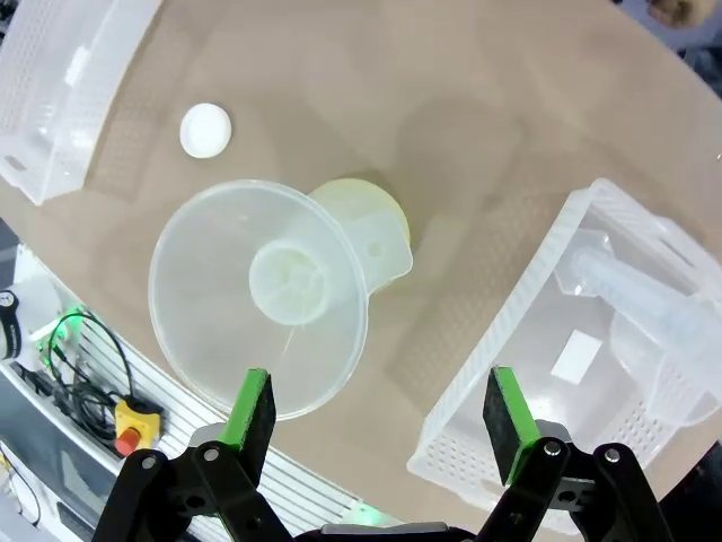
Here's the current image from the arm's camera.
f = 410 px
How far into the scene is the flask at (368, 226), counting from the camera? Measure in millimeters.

147

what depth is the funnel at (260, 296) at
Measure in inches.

8.3

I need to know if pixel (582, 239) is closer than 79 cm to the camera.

yes

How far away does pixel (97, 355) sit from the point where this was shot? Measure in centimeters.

64.7

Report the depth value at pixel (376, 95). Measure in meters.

0.334

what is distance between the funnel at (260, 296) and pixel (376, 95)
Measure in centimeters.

21.9

